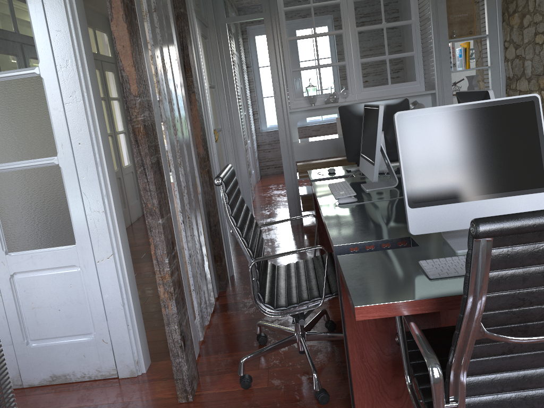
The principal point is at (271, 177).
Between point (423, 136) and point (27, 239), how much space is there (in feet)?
6.43

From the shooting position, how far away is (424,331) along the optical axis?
1.58 meters

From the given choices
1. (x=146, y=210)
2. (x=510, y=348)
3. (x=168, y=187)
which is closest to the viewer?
(x=510, y=348)

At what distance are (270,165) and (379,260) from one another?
7.14 meters

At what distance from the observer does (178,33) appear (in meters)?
3.15

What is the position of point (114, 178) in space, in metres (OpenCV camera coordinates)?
(-0.80, 0.01, 2.38)

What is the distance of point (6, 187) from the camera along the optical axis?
2.32 meters

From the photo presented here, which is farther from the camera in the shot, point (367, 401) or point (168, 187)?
point (168, 187)

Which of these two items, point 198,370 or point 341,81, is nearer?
point 198,370

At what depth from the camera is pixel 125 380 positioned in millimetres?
2432

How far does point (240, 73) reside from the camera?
7.65 metres

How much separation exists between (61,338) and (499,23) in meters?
4.60

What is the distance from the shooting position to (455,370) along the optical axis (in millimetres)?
1094

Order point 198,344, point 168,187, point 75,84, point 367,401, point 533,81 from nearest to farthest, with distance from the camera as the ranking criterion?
point 367,401
point 75,84
point 168,187
point 198,344
point 533,81

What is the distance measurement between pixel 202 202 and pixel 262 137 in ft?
18.0

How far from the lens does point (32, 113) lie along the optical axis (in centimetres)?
226

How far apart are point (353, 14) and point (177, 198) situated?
3.32 meters

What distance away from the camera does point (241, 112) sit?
6337 millimetres

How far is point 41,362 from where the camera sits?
8.06 ft

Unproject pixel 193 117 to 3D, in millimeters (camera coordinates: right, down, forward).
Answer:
(-539, -413, 3237)

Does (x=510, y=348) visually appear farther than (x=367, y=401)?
No

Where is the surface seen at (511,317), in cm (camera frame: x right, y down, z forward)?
(53, 31, 103)

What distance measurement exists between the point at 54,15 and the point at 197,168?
133 cm
